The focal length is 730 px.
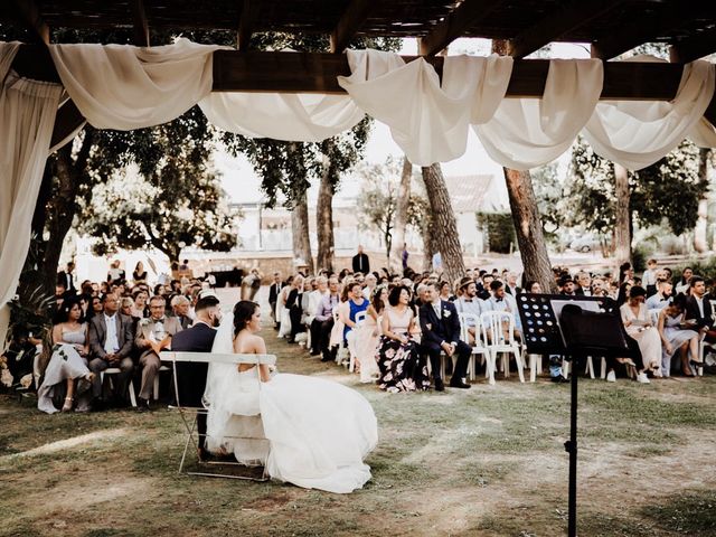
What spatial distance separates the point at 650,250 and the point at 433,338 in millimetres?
20008

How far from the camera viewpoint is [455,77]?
5.58 m

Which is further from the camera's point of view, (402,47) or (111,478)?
(402,47)

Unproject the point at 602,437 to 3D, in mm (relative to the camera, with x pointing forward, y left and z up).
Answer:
(6477, -2157, -1496)

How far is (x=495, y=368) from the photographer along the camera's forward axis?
9922 millimetres

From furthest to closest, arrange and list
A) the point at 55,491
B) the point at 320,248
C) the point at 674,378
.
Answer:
the point at 320,248 > the point at 674,378 > the point at 55,491

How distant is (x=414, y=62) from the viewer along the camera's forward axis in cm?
541

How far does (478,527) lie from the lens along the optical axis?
14.1ft

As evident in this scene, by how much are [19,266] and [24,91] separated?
125 centimetres

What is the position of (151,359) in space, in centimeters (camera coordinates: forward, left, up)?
(809, 227, -100)

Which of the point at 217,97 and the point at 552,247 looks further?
the point at 552,247

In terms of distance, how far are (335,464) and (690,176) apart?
20.6 meters

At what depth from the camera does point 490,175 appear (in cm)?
5425

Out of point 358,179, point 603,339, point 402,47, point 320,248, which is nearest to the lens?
point 603,339

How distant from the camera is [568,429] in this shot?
6.77 metres

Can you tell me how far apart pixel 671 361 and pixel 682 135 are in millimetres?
4984

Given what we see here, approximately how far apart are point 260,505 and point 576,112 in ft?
12.3

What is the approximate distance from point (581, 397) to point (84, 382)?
17.9 ft

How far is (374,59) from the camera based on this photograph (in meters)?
5.46

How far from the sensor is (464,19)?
4.88m

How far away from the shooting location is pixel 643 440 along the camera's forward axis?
252 inches

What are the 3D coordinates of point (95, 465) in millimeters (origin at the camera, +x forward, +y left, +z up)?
(5738, 2051, -1544)

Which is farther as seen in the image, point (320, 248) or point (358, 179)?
point (358, 179)
